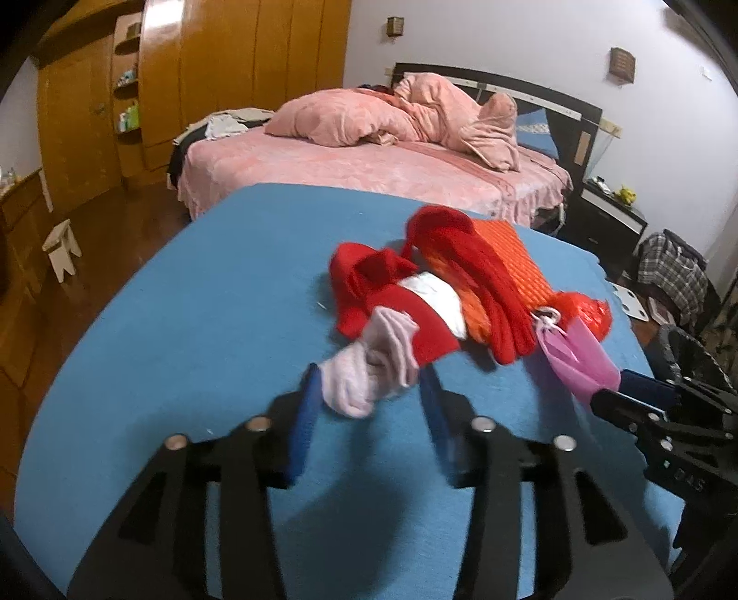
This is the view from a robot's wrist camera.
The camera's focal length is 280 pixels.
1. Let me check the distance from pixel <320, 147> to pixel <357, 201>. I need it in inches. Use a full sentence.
A straight line from pixel <320, 147> to pixel <357, 201> would be 23.2 in long.
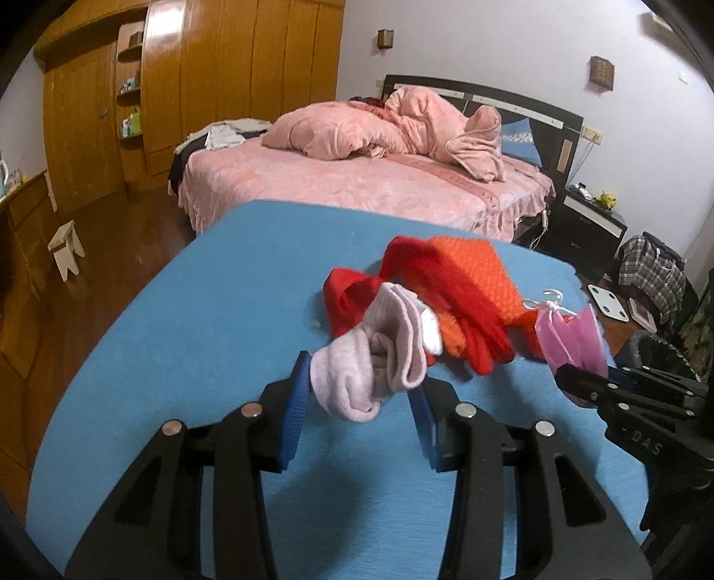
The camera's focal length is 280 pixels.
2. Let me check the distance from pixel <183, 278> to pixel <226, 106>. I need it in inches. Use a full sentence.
A straight line from pixel <183, 278> to pixel <226, 106> would be 114.4 in long.
